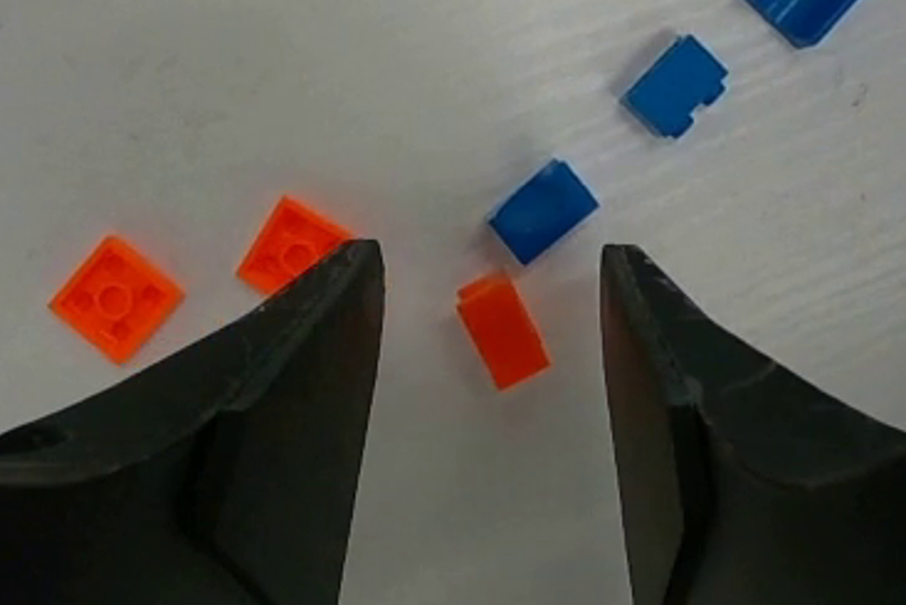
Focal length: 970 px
Vertically in the frame, which direction is the square orange lego located at column 117, row 300 from the blue brick located at column 687, row 77: down or up?
A: down B: up

A

If the robot picked up the blue brick located at column 687, row 77, would it need to carry it left or right to reach the square orange lego located at column 117, row 300?
A: left B: right

A

Based on the image, is the square orange lego located at column 117, row 300 more than 0.029 meters across?
A: Yes B: No

B

